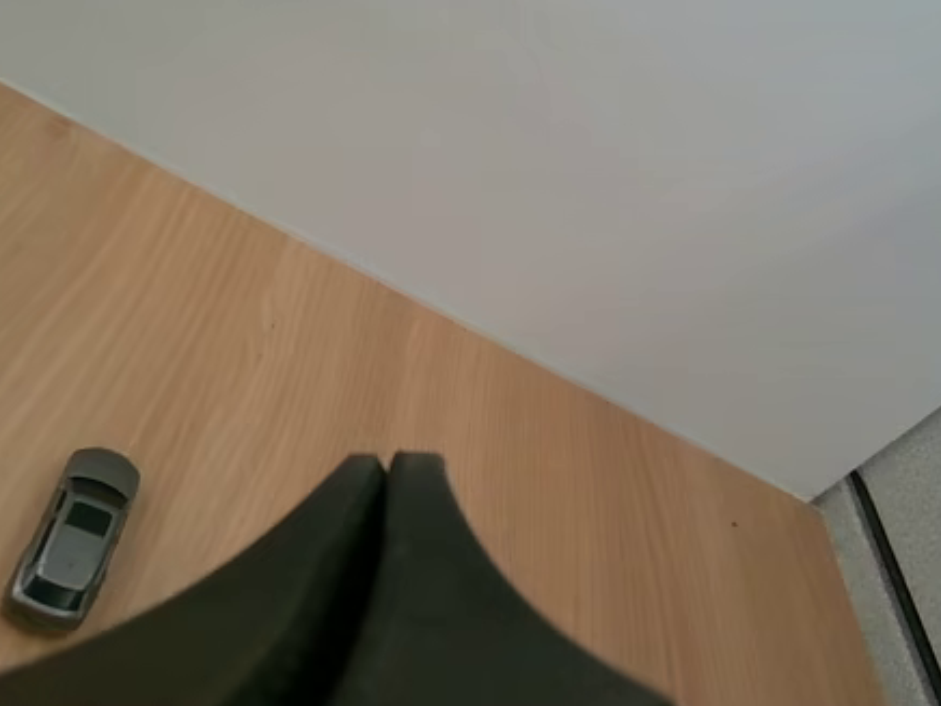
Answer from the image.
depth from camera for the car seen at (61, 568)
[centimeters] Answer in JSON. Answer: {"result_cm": 26.2}
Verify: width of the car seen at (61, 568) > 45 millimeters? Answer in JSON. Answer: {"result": false}
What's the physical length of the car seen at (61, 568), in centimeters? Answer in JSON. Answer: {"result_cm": 6.4}
